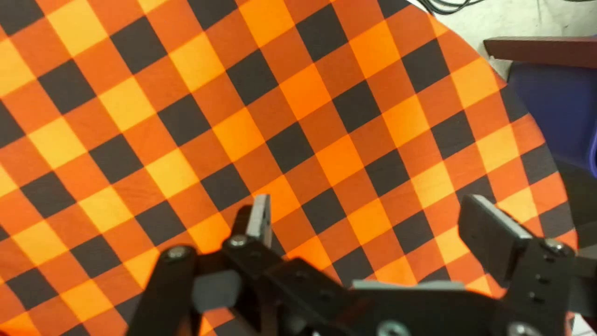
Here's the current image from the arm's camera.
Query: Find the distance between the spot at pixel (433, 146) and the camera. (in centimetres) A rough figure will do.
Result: 36 centimetres, roughly.
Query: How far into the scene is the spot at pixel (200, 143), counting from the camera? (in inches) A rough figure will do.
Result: It's roughly 14 inches from the lens.
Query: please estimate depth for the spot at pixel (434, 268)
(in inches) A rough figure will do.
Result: Depth: 16 inches.
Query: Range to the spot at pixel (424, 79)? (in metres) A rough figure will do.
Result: 0.34 metres or so.
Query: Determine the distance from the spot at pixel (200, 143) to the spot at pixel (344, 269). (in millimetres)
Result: About 212 millimetres, straight-line.
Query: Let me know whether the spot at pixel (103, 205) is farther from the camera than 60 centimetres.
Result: no
